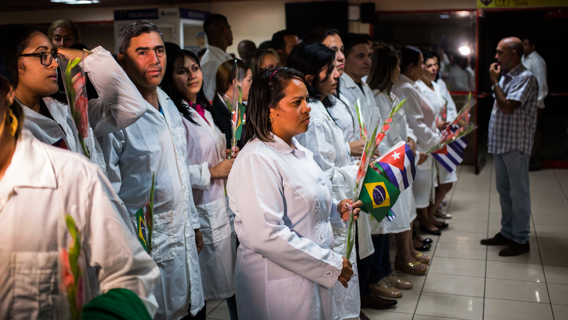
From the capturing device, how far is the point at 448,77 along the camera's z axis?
8.32 meters

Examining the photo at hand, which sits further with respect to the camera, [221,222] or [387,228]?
[387,228]

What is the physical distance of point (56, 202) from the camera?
1015 millimetres

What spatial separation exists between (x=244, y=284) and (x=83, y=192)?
0.94 m

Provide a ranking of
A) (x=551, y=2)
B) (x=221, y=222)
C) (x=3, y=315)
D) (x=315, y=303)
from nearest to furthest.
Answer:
1. (x=3, y=315)
2. (x=315, y=303)
3. (x=221, y=222)
4. (x=551, y=2)

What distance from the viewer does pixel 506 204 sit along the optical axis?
436 centimetres

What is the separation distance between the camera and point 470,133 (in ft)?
27.2

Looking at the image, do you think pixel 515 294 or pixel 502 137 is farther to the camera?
pixel 502 137

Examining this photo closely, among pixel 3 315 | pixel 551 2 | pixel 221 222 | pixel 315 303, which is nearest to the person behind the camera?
pixel 3 315

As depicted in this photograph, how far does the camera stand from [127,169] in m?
1.96

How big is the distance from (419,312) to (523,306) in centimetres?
72

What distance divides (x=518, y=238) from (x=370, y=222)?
183 centimetres

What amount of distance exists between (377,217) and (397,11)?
6951mm

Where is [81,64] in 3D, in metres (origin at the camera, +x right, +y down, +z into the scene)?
(-0.62, -0.29, 1.44)

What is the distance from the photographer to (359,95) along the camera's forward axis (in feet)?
11.0

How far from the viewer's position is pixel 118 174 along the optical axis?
1.89 metres

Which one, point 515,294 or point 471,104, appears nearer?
point 515,294

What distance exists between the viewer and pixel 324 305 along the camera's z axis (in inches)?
73.3

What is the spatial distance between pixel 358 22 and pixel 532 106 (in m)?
4.87

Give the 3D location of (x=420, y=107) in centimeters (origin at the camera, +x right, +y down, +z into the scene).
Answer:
(127, -49, 431)

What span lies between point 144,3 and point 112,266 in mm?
8636

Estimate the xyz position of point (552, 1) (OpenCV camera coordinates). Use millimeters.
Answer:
(4157, -2447, 7211)

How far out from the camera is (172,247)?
2020 mm
